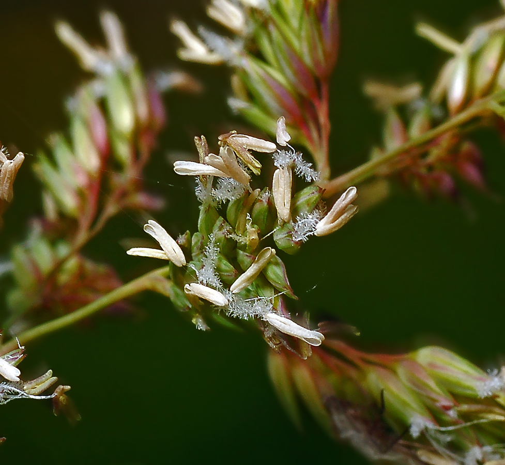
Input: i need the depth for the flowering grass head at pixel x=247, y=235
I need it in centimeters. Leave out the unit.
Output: 4.2
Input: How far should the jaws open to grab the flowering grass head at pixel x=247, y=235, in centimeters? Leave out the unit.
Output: 1.1
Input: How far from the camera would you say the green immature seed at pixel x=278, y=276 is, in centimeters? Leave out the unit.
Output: 4.2
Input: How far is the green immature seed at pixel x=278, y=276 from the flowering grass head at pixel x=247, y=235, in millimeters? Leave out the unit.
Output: 3
